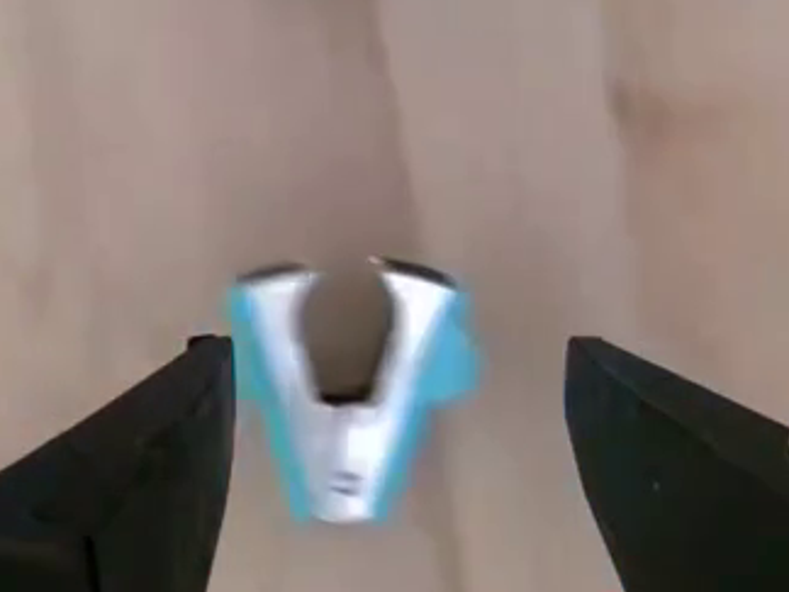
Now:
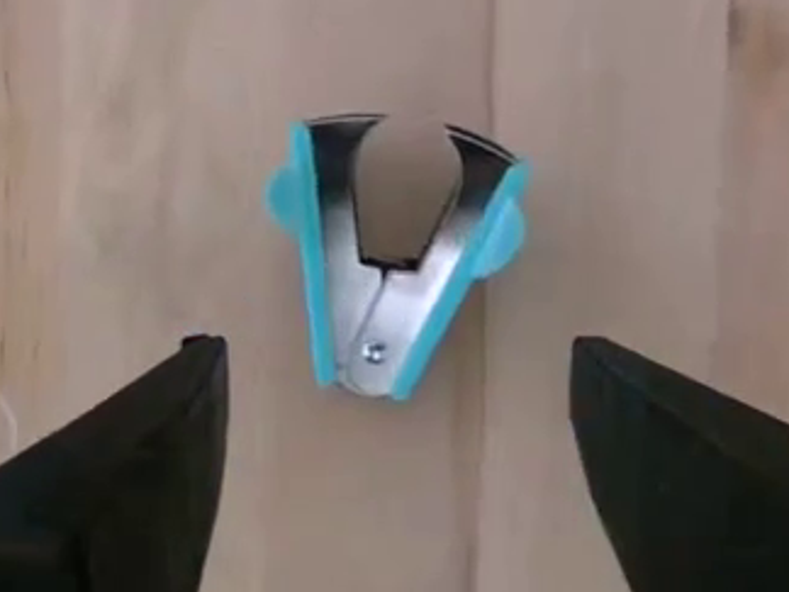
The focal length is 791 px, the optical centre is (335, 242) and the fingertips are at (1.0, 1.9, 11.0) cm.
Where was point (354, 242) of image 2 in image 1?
[307, 385]
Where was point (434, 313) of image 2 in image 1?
[396, 437]
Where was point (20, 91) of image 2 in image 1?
out of view
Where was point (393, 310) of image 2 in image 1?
[356, 442]
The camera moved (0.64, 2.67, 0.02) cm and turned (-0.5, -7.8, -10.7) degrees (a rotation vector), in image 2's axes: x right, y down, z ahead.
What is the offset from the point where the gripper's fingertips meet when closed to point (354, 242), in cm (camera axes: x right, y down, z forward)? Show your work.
Match in image 1: (307, 385)
Lens distortion: small
With the camera's turn undone = (307, 385) rotated by (0.5, 7.8, 10.7) degrees = (389, 381)
Disparity in y = 381 - 242 = 139 px
Pixels from centre = 381 - 242 = 139 px
Depth = (focal length * move down - pixels from centre * move ahead) / disparity = (791 * 2.67 - 139 * 0.02) / 139 = (2111.97 - 2.78) / 139 = 2109.19 / 139 = 15.2 cm
Right of the camera = (x - centre x) * depth / focal length = (354 - 335) * 15.2 / 791 = 0.4 cm
Down from the camera = (y - centre y) * depth / focal length = (242 - 242) * 15.2 / 791 = 0.0 cm
Offset = (right, down, depth) - fingertips = (0.4, 0.0, 15.2) - (1.0, 1.9, 11.0) = (-0.6, -1.9, 4.2) cm
Between the fingers? no
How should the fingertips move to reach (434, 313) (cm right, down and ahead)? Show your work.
Match in image 1: (396, 437)
Lens distortion: small
With the camera's turn undone = (396, 437) rotated by (0.5, 7.8, 10.7) degrees = (468, 451)
Disparity in y = 451 - 313 = 138 px
Pixels from centre = 451 - 242 = 209 px
Depth = (focal length * move down - pixels from centre * move ahead) / disparity = (791 * 2.67 - 209 * 0.02) / 138 = (2111.97 - 4.18) / 138 = 2107.79 / 138 = 15.3 cm
Right of the camera = (x - centre x) * depth / focal length = (434 - 335) * 15.3 / 791 = 1.9 cm
Down from the camera = (y - centre y) * depth / focal length = (313 - 242) * 15.3 / 791 = 1.4 cm
Offset = (right, down, depth) - fingertips = (1.9, 1.4, 15.3) - (1.0, 1.9, 11.0) = (0.9, -0.5, 4.3) cm
Between the fingers? no
